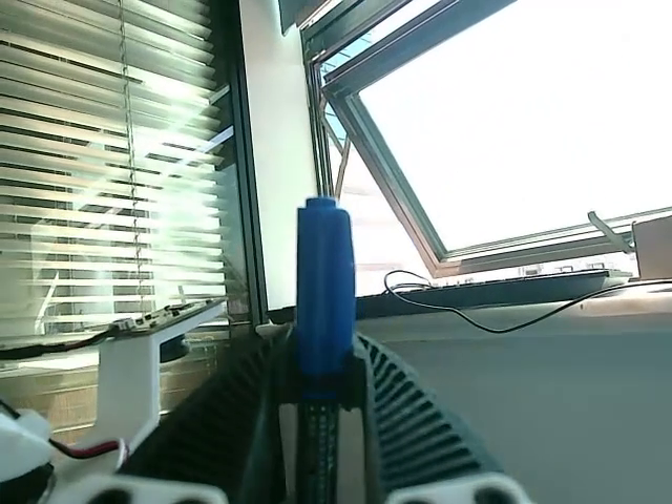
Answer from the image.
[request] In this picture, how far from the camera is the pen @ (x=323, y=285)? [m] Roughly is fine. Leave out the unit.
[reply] 0.11
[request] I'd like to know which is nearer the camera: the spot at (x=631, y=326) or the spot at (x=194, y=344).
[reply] spot at (x=631, y=326)
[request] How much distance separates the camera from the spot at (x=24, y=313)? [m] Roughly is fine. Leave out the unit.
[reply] 0.61
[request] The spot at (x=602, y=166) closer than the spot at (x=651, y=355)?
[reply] No
